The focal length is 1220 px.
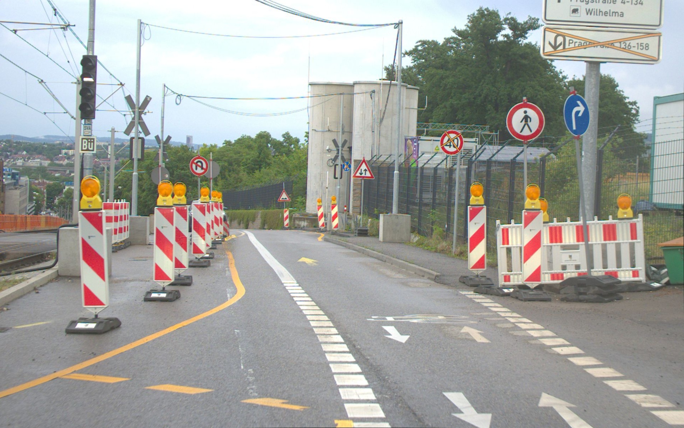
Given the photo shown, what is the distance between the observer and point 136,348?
455 inches

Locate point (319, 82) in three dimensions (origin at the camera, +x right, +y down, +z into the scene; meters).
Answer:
(-1.31, -7.97, 76.83)

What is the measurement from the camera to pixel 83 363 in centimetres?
1055

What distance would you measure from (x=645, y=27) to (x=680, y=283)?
395 centimetres

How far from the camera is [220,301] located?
54.4 feet

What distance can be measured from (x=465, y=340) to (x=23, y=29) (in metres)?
21.5

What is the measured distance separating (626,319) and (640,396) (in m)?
5.75

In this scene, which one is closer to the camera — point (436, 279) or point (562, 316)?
point (562, 316)

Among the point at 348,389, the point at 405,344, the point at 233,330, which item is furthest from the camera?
the point at 233,330

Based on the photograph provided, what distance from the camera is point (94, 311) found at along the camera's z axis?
1491 centimetres

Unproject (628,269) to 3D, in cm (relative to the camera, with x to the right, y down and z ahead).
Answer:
(426, 88, 1801)

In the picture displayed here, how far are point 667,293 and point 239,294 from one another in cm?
611

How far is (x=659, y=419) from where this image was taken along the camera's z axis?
826 cm

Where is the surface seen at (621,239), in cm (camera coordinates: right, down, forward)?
(417, 44, 1805)

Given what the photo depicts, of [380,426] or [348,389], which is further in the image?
[348,389]

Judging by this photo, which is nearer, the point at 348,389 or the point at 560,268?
the point at 348,389

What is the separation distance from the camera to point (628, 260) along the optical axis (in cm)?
1845

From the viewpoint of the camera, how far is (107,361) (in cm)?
1077

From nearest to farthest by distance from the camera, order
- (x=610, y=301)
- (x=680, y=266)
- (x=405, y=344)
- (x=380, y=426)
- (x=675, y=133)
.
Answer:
(x=380, y=426) < (x=405, y=344) < (x=610, y=301) < (x=680, y=266) < (x=675, y=133)

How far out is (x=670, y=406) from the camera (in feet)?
28.7

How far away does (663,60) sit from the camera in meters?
18.9

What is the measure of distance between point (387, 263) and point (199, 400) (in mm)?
16893

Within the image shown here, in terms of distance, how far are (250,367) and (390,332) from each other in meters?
2.82
